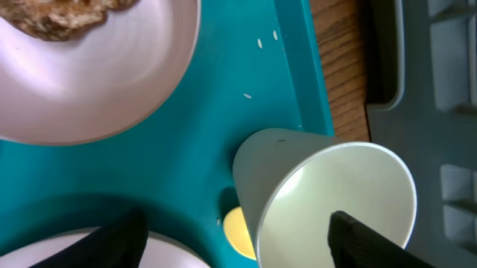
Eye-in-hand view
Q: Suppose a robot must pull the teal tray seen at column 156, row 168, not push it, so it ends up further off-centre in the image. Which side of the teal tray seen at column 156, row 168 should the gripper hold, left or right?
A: left
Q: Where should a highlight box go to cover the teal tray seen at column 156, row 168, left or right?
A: left
